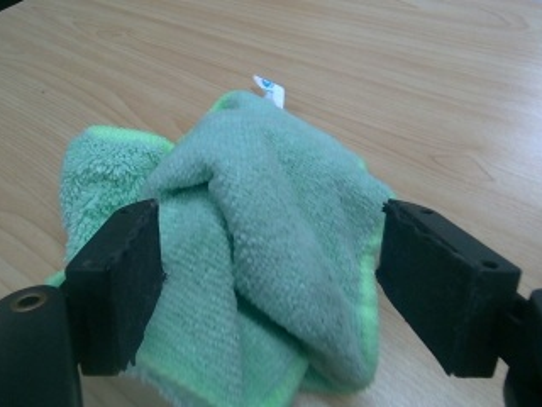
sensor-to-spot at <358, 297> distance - 5.1 inches
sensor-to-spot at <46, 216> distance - 7.6 inches
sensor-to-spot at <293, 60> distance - 11.0 inches
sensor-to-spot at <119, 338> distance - 2.6 inches
